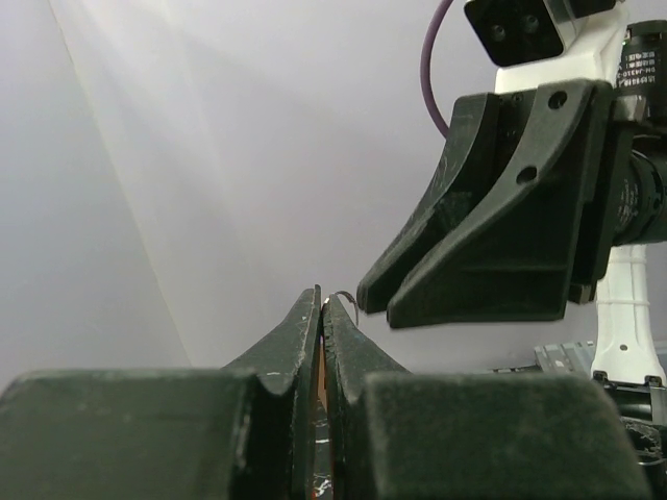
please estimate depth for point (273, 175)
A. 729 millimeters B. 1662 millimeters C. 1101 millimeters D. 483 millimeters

A

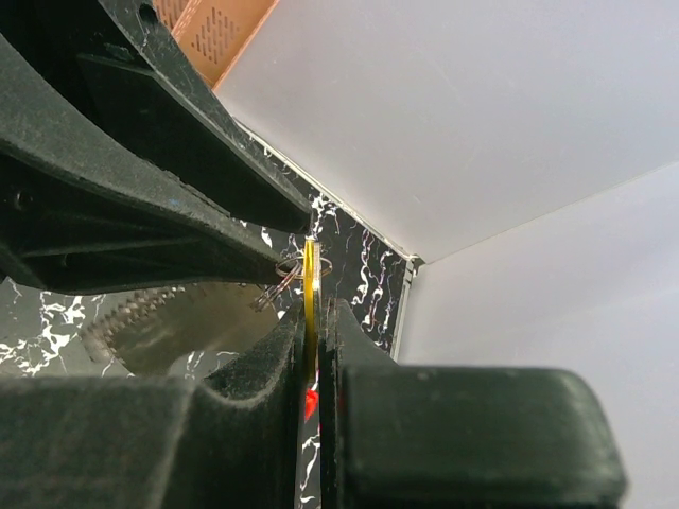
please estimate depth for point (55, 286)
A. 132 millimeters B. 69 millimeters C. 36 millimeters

A

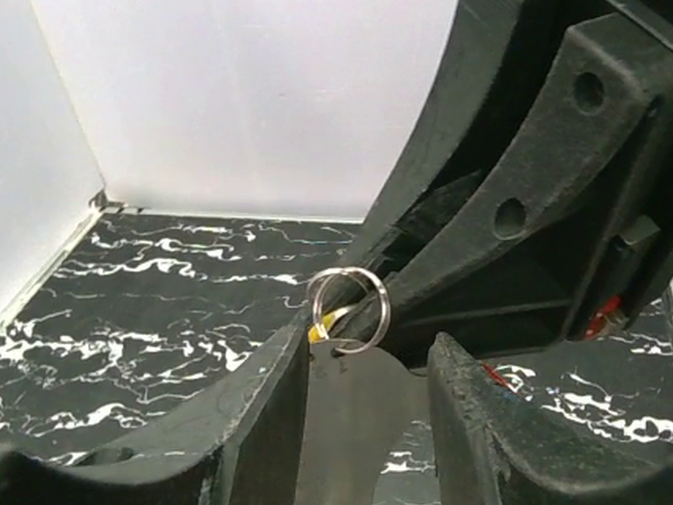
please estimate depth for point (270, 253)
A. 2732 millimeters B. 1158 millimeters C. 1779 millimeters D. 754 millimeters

D

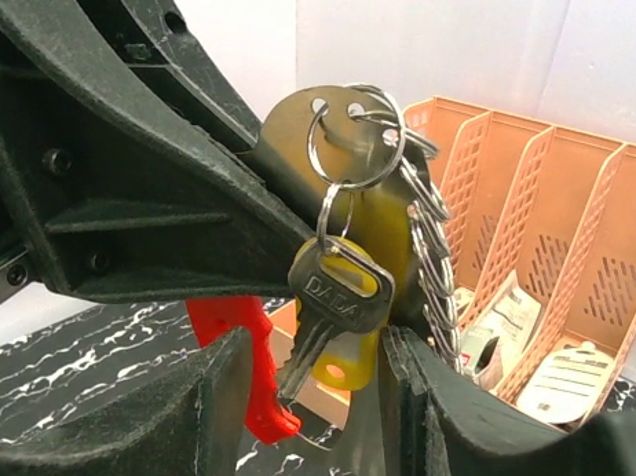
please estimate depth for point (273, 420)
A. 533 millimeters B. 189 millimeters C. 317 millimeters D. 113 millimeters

B

